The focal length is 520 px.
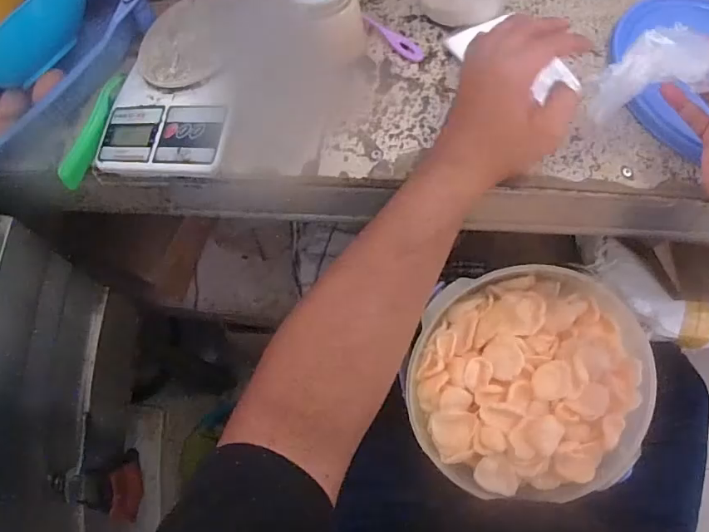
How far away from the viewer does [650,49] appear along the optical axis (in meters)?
0.290

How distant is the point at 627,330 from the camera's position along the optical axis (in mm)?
466

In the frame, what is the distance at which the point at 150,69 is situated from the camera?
463 millimetres

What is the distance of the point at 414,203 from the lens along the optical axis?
347 millimetres

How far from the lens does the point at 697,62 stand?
0.922ft

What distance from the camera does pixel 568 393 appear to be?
459 mm

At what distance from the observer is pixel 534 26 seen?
342 millimetres

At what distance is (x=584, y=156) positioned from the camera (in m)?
0.382

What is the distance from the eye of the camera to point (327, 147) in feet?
1.394
